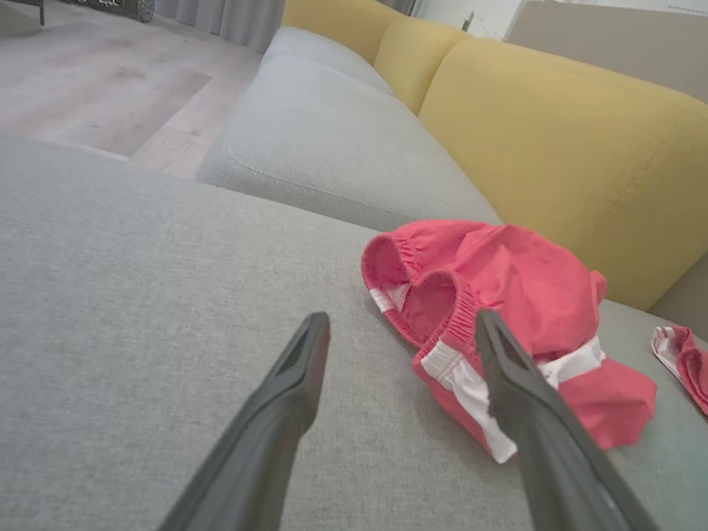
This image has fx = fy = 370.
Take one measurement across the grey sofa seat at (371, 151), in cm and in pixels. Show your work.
Physical size ≈ 49.4 cm
Edges: (232, 113), (466, 177)
Size in pixels = √((466 - 232)² + (177 - 113)²) = 243 px
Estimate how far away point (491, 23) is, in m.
1.783
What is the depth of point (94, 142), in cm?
101.4
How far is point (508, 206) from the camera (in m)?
0.836
